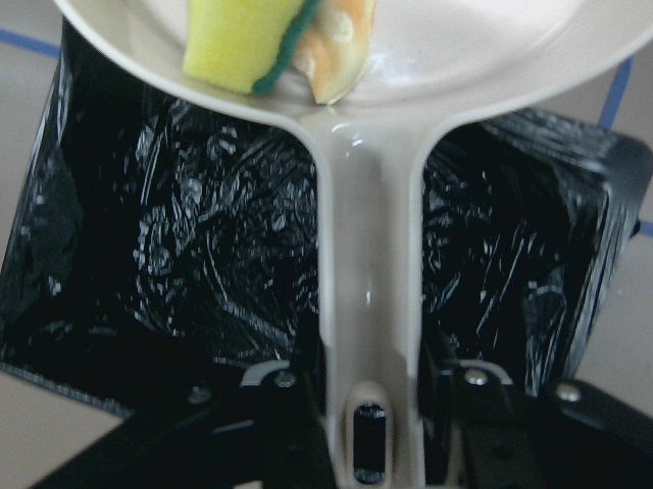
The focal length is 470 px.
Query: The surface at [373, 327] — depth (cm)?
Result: Roughly 14.8 cm.
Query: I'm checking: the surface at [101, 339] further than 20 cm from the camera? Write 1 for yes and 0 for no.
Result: 1
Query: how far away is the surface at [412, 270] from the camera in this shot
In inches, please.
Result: Roughly 5.5 in.
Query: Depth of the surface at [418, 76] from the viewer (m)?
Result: Roughly 0.173 m.
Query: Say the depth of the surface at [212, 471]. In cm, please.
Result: Roughly 10.0 cm.
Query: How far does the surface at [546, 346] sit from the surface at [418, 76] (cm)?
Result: Roughly 17.7 cm.
